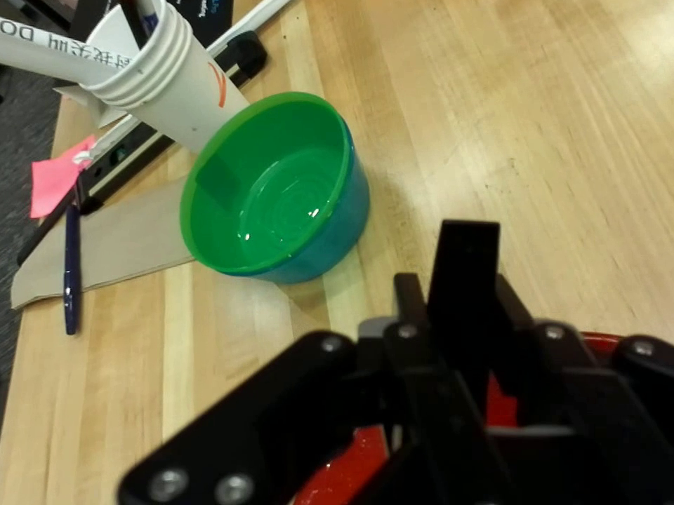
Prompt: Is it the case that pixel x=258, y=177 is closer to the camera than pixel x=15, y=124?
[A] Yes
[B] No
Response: A

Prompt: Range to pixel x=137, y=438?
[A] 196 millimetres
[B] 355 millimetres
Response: B

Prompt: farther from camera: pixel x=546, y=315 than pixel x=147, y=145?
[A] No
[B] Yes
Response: A

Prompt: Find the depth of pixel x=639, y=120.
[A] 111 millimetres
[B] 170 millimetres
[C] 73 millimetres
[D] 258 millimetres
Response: D

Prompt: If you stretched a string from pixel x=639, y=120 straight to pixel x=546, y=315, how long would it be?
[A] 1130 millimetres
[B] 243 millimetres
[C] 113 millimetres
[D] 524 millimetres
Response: C

